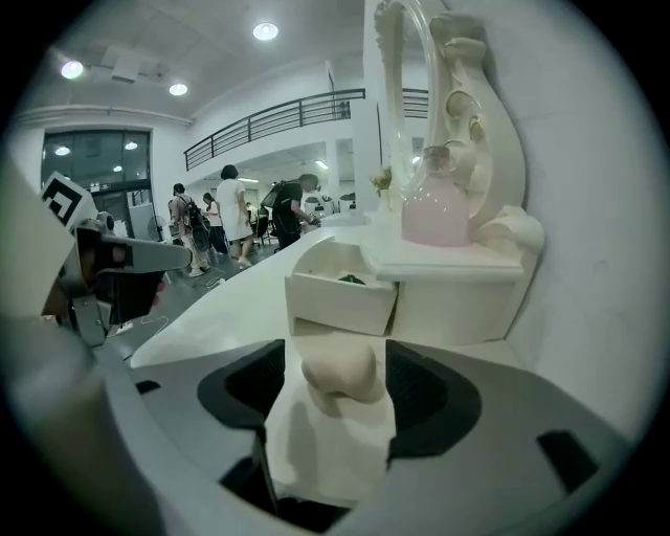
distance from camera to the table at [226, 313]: 7.9 inches
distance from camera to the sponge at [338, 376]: 3.6 inches
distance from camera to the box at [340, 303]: 5.9 inches
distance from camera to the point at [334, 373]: 3.6 inches
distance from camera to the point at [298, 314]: 6.6 inches
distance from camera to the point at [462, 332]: 4.7 inches
